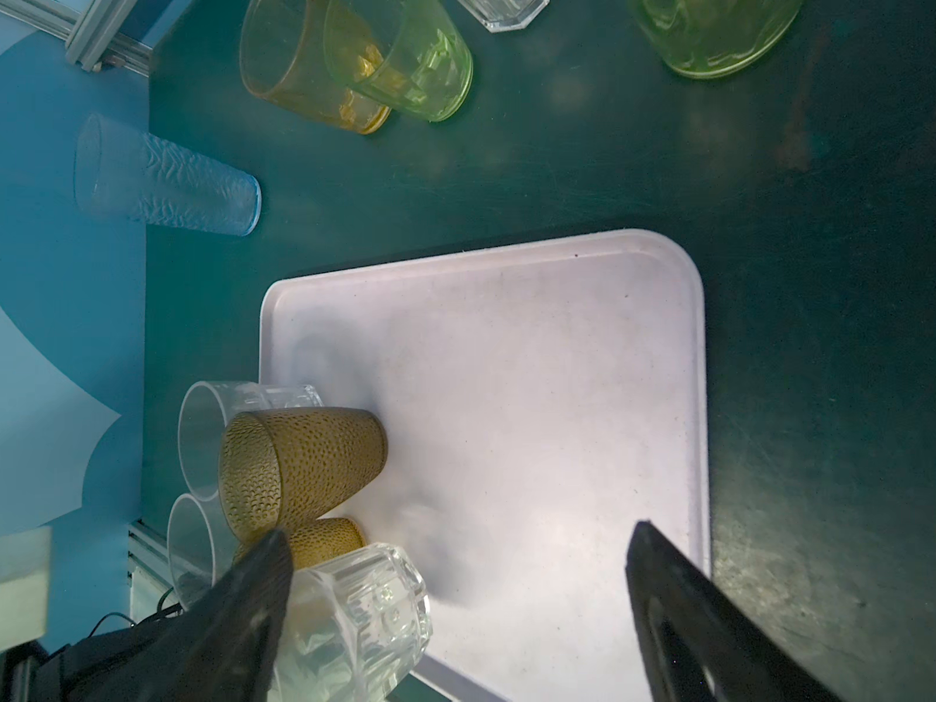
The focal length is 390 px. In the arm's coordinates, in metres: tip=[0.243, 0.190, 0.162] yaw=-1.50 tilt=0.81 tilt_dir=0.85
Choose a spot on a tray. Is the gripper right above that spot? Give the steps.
Tray: pixel (523, 359)
Where the gripper would land: (607, 439)
Offset right in the image ≈ -0.047 m
Offset up in the image ≈ 0.040 m
Image right, in the arm's axes = (cos(yaw), sin(yaw)) = (cos(-1.50), sin(-1.50)) = (0.071, -0.997)
Image up, in the arm's axes = (-sin(yaw), cos(yaw)) = (0.997, 0.071)
Move = offset right × image right + offset up × image up = -0.047 × (0.071, -0.997) + 0.040 × (0.997, 0.071) = (0.037, 0.050) m
New position = tip + move = (0.243, 0.190) + (0.037, 0.050) = (0.280, 0.240) m
Length of the move = √(0.037² + 0.050²) = 0.062 m
Lined up (within 0.02 m)? 0.062 ≥ 0.02, so no
